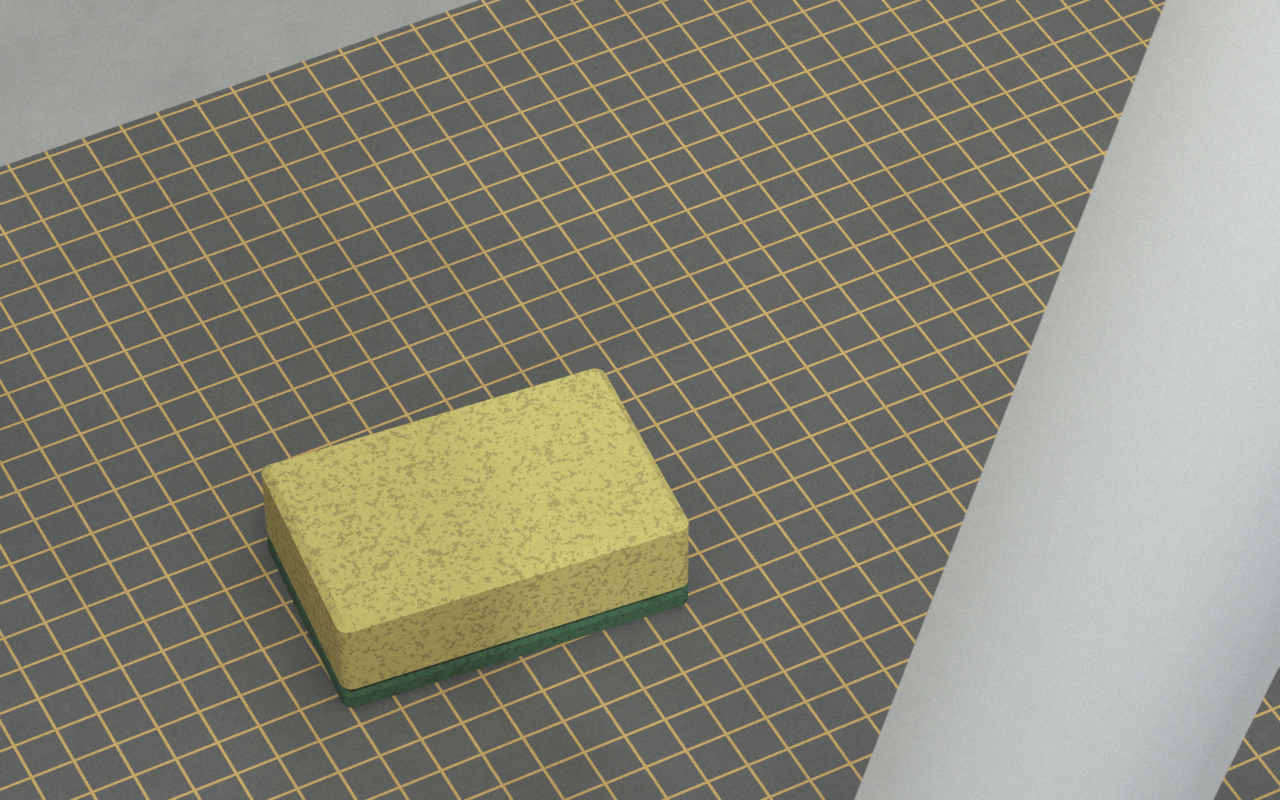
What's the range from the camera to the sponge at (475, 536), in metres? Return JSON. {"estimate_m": 1.21}
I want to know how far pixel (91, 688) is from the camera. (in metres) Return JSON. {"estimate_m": 1.21}
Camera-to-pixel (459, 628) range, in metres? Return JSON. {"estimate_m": 1.20}
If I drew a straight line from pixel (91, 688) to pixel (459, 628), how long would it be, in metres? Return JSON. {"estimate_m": 0.09}
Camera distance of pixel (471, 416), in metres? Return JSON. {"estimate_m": 1.23}
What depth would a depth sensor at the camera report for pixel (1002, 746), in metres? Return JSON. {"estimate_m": 0.75}
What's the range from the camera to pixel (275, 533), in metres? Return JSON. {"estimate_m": 1.23}
